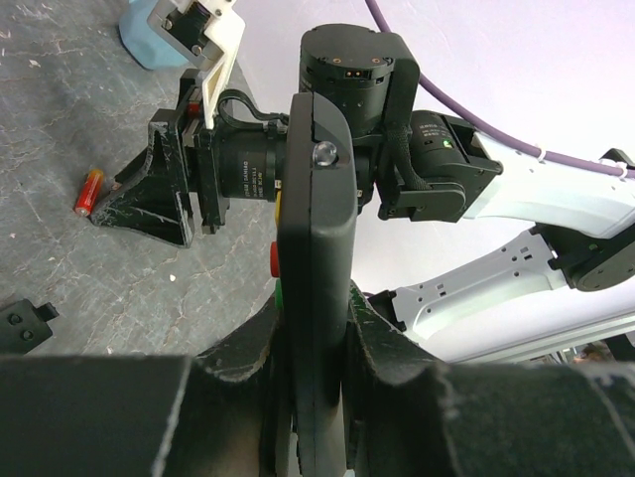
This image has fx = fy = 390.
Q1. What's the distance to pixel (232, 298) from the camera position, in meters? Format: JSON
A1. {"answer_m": 0.436}

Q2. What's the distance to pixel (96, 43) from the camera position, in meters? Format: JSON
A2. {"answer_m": 0.385}

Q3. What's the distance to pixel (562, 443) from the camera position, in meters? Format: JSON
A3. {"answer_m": 0.030}

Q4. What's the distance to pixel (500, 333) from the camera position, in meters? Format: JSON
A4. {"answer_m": 0.812}

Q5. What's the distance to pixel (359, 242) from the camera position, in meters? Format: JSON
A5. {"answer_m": 0.836}

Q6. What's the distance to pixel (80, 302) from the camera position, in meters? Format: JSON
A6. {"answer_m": 0.263}

